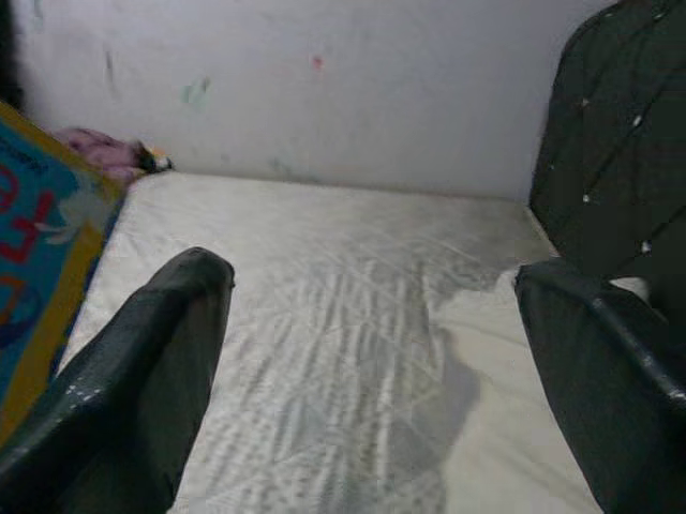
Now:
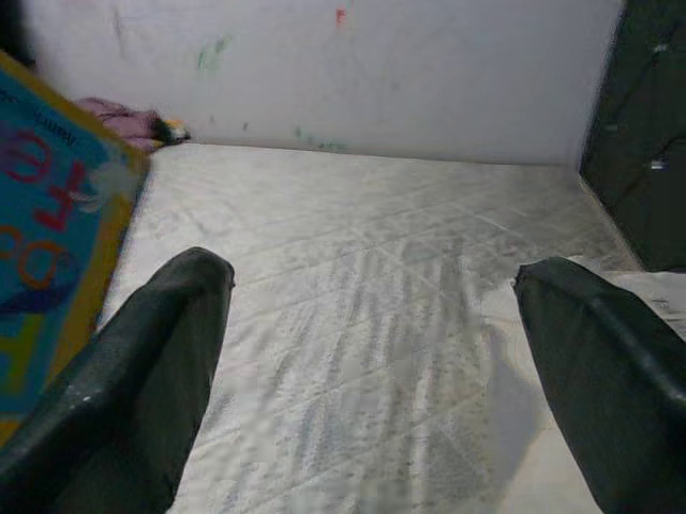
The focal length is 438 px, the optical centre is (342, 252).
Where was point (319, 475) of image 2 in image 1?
[296, 455]
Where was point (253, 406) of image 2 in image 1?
[237, 400]
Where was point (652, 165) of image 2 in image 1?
[584, 200]
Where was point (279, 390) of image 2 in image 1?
[260, 386]
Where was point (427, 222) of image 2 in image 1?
[393, 246]
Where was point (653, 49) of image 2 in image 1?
[580, 104]
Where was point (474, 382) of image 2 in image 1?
[431, 379]
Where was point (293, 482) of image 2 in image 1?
[273, 461]
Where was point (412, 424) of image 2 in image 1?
[377, 413]
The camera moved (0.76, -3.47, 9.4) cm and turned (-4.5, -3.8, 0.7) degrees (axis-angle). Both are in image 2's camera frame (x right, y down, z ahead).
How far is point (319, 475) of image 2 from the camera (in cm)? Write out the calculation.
Match in image 1: (296, 455)
Lens distortion: small
With the camera's turn undone = (296, 455) rotated by (4.5, 3.8, -0.7) degrees = (328, 414)
Parallax in y = 414 − 475 = -61 px
Pixels from centre = 414 − 252 = 162 px
Depth = (focal length × move down − pixels from centre × move ahead) / parallax = (438 × (-3.47) − 162 × 9.4) / (-61) = (-1519.86 − 1522.8) / (-61) = -3042.66 / (-61) = 49.9 cm
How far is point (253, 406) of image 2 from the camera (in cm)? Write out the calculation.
Match in image 1: (237, 400)
Lens distortion: small
With the camera's turn undone = (237, 400) rotated by (4.5, 3.8, -0.7) degrees = (271, 362)
Parallax in y = 362 − 406 = -44 px
Pixels from centre = 362 − 252 = 110 px
Depth = (focal length × move down − pixels from centre × move ahead) / parallax = (438 × (-3.47) − 110 × 9.4) / (-44) = (-1519.86 − 1034) / (-44) = -2553.86 / (-44) = 58.0 cm
